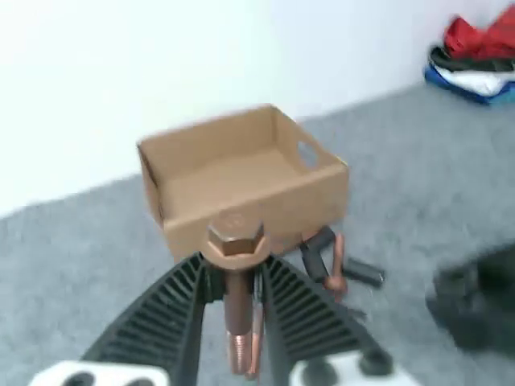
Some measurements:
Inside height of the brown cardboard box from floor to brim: 6.7 cm
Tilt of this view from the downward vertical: 54°
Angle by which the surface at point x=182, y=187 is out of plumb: 89°
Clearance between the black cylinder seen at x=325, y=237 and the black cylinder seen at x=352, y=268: 2.8 cm
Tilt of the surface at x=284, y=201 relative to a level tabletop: 90°
